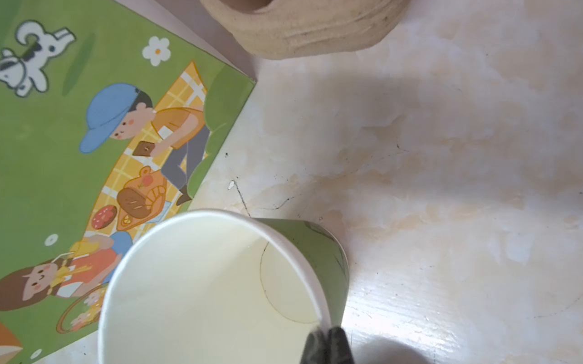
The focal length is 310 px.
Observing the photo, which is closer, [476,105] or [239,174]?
[476,105]

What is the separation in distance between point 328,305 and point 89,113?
0.128 meters

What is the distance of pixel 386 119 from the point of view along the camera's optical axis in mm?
188

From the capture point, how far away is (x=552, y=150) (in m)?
0.155

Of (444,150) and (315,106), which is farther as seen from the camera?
(315,106)

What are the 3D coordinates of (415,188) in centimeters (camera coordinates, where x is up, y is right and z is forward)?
(-0.3, 7.9, 18.4)

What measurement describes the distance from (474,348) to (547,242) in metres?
0.073

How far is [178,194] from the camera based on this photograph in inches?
9.08

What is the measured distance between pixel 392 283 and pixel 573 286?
0.326ft

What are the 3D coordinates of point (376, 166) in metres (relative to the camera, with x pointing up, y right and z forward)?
(0.010, 0.056, 0.192)

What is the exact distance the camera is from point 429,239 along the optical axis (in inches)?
7.18

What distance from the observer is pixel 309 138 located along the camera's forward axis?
20.9 cm

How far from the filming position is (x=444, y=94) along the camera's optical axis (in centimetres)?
17.4

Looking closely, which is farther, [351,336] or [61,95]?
[351,336]

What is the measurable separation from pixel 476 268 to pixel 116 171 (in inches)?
8.32

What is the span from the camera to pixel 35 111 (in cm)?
12.7

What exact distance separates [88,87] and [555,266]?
0.248 m

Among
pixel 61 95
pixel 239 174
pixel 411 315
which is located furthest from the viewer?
pixel 239 174

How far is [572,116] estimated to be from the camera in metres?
0.150

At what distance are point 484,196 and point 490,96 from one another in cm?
5.5

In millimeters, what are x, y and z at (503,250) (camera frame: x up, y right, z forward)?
(-38, 125, 167)

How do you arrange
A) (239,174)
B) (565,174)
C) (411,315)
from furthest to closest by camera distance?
(239,174) → (411,315) → (565,174)

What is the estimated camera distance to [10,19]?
105 millimetres
